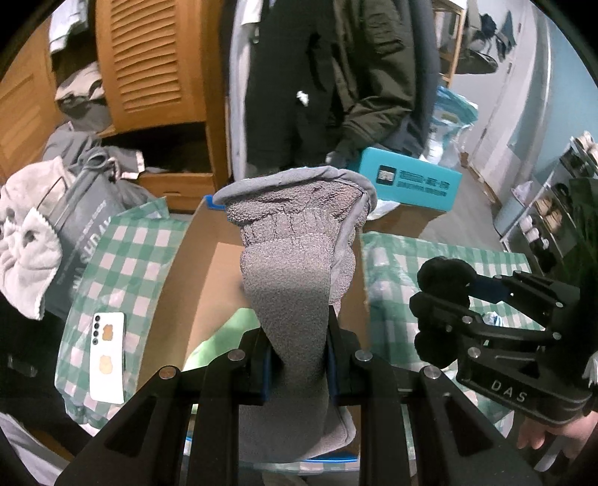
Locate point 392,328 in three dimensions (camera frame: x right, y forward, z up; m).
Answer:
(0.146, 0.316, -0.118)

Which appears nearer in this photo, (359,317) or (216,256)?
(359,317)

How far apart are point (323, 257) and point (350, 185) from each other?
0.04 meters

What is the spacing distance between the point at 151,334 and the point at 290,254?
202 mm

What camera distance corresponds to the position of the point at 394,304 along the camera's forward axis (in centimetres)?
33.9

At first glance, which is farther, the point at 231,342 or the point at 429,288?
the point at 231,342

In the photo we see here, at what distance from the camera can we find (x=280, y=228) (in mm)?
95

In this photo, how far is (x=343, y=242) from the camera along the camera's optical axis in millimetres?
115

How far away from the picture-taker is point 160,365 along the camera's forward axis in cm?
20.8

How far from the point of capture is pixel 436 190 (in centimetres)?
56.1

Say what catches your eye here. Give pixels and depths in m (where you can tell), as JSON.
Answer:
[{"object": "louvred wardrobe", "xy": [150, 64]}, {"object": "grey fleece glove", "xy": [299, 262], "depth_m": 0.092}, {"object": "phone", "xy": [107, 357]}]

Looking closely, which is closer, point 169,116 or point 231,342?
point 231,342

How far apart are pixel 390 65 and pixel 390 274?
18.72 inches

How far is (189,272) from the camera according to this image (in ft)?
0.94

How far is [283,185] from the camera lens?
0.09m

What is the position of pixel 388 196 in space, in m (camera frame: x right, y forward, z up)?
(0.243, 0.571, 0.148)

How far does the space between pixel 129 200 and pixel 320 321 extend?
85.6 centimetres

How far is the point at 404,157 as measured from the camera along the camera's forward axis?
0.51 meters
